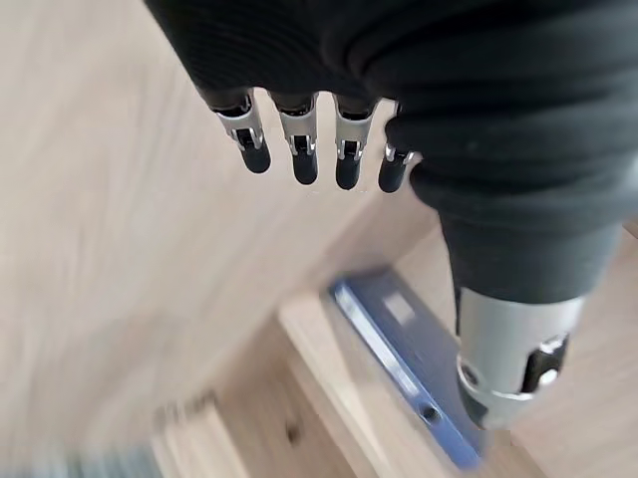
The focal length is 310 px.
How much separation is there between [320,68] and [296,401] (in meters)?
0.79

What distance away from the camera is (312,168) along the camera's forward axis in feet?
0.55

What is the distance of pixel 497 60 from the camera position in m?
0.04

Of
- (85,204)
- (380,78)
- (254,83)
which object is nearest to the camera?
(380,78)

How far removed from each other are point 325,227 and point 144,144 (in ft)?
0.59

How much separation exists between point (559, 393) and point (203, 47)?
2.195 feet

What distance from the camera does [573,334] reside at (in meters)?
0.51

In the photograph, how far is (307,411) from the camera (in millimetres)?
746

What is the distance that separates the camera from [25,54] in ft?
0.45

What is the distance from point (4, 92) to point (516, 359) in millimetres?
228

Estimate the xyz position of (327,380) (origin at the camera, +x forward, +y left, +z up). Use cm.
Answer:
(34.5, -0.2, -14.0)

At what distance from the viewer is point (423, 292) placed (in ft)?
1.96

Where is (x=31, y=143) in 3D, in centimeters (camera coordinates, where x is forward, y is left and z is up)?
(16.4, 15.6, 5.9)

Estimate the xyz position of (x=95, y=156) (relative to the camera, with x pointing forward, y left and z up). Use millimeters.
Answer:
(180, 133, 57)

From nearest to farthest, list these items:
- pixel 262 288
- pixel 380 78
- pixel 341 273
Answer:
pixel 380 78 → pixel 262 288 → pixel 341 273

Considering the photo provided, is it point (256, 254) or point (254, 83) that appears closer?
point (254, 83)

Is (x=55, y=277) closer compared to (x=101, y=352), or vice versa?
(x=55, y=277)

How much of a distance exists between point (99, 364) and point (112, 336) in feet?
0.20

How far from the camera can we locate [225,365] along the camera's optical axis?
1.636 feet

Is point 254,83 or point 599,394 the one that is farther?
point 599,394

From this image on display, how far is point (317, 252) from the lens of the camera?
35.3cm

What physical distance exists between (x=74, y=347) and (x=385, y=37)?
0.38m

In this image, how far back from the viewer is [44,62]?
0.14m
